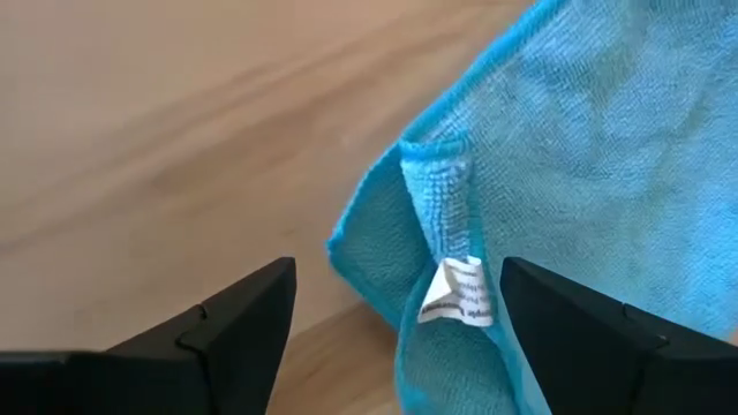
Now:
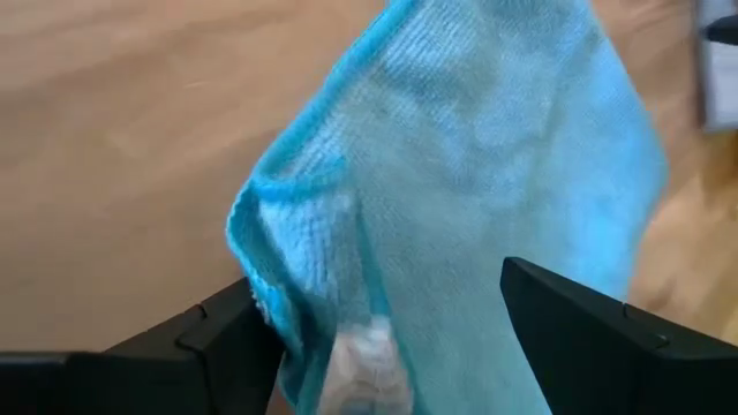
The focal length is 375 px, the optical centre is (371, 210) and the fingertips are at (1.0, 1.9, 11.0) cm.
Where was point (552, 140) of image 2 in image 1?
[690, 137]
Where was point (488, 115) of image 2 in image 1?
[620, 107]
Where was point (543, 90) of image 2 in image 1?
[689, 85]
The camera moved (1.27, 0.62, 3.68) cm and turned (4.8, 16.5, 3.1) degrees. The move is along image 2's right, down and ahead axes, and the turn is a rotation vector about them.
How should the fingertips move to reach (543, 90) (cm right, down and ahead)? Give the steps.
Match in image 1: (689, 85)
Lens distortion: small
Corrected for the turn = (689, 85) rotated by (-4.8, -16.5, -3.1) degrees = (527, 125)
Parallax in y = 125 - 90 = 35 px
Pixels from centre = 125 - 210 = -85 px
Depth = (focal length * move down - pixels from centre * move ahead) / parallax = (375 * 0.62 - (-85) * 3.68) / 35 = (232.5 - (-312.8)) / 35 = 545.3 / 35 = 15.6 cm
Right of the camera = (x - centre x) * depth / focal length = (543 - 371) * 15.6 / 375 = 7.2 cm
Down from the camera = (y - centre y) * depth / focal length = (90 - 210) * 15.6 / 375 = -5.0 cm
Offset = (right, down, depth) - fingertips = (7.2, -5.0, 15.6) - (1.0, 1.9, 11.0) = (6.2, -6.9, 4.6) cm
Between the fingers? no
